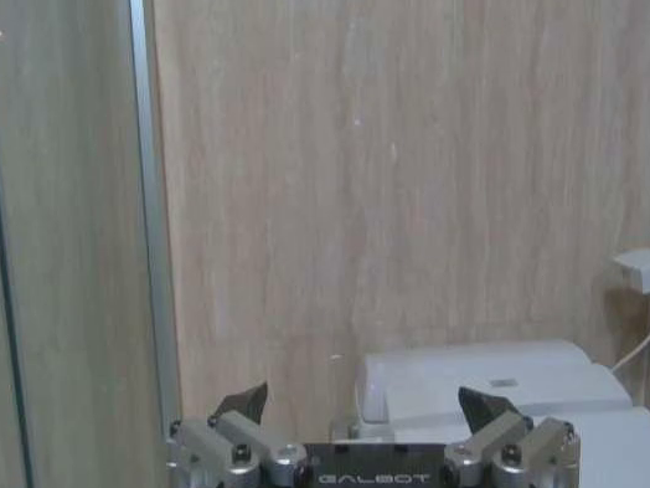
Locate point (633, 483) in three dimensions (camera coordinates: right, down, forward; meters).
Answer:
(0.394, 0.229, 0.473)

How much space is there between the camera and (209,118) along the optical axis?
0.812 meters

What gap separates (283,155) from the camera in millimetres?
819

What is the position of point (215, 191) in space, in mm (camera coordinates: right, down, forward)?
(-219, -76, 815)

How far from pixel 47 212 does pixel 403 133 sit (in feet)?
1.995

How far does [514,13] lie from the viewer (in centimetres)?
81.4

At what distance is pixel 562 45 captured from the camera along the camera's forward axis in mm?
813

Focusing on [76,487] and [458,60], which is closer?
[76,487]

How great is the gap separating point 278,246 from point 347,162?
19.1cm

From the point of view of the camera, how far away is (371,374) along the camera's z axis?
69.4 centimetres

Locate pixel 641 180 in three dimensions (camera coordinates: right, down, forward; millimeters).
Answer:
(667, -101, 805)

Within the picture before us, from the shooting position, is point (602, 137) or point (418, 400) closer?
point (418, 400)

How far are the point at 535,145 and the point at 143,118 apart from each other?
0.770 meters

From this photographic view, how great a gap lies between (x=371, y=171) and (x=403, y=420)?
0.404 metres

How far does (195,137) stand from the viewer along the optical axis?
2.662 ft

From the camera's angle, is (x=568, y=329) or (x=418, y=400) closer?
(x=418, y=400)

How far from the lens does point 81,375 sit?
1.832 ft

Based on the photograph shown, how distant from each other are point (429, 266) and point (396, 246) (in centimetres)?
7.9

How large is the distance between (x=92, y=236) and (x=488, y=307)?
2.394ft

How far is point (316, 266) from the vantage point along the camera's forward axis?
0.821 meters

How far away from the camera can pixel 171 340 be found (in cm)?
80.7
